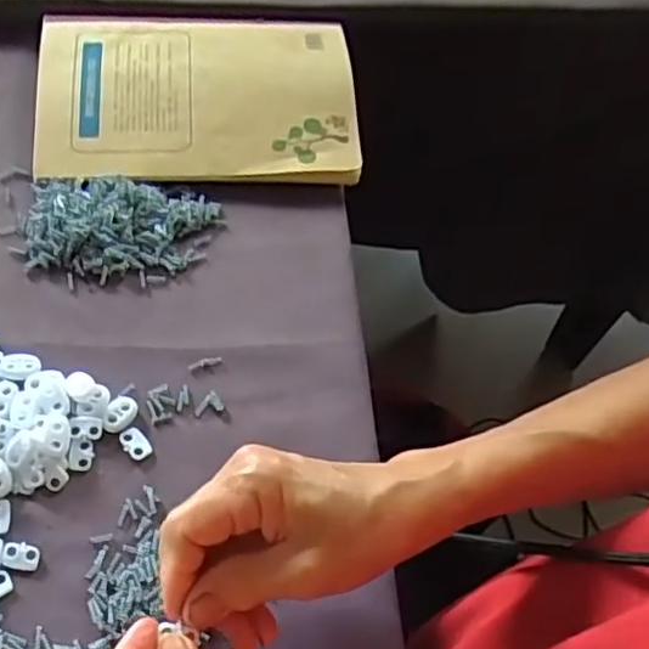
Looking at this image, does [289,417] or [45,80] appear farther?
[45,80]

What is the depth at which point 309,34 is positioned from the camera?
570 millimetres

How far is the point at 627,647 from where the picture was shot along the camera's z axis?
0.920 feet

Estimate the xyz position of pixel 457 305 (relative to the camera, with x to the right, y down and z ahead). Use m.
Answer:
(0.179, -0.019, 1.094)

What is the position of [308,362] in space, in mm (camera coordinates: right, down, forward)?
(-11, 23, 431)

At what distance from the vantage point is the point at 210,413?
1.316ft

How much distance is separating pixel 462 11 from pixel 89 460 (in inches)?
17.25

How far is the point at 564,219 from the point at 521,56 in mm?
173

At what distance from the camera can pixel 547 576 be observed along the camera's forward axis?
344 mm

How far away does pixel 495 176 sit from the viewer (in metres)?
0.717

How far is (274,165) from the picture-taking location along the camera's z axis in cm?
50.0

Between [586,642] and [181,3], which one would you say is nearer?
[586,642]

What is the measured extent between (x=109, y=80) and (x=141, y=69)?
23mm

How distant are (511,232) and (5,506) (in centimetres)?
56.5

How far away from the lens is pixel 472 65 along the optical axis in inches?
24.85

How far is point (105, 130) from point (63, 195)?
0.060 metres

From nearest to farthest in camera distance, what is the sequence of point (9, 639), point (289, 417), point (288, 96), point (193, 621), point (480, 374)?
point (193, 621)
point (9, 639)
point (289, 417)
point (288, 96)
point (480, 374)

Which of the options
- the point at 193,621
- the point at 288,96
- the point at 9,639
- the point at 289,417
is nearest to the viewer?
the point at 193,621

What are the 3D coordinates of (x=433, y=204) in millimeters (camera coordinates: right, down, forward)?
(95, -104, 733)

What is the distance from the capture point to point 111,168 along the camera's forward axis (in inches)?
18.92

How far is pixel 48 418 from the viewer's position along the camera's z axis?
0.373 m

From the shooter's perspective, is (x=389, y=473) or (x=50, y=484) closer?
(x=389, y=473)
